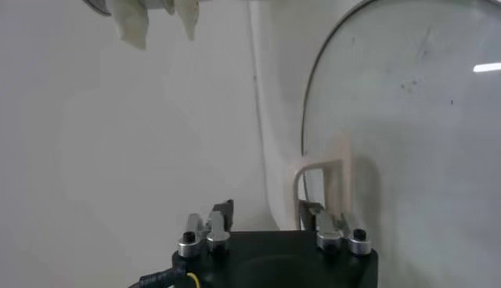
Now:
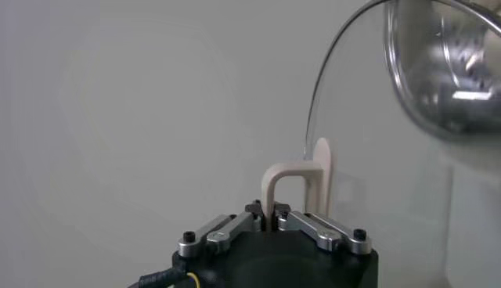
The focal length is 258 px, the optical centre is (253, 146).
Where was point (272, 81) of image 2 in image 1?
[68, 34]
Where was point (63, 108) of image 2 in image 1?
out of view
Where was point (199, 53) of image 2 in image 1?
out of view
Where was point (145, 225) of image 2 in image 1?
out of view
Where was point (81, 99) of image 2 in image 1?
out of view
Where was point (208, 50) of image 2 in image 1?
out of view
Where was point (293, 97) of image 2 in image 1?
[94, 50]
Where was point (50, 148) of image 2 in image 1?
out of view
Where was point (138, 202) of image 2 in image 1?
out of view
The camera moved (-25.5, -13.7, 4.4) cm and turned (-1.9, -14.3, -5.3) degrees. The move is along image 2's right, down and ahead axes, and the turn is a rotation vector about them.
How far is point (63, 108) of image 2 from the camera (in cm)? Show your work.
Match in image 1: out of view, so can't triangulate
Depth ≈ 59.8 cm
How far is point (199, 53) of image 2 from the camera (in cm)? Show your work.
Match in image 1: out of view, so can't triangulate
Depth ≈ 54.1 cm
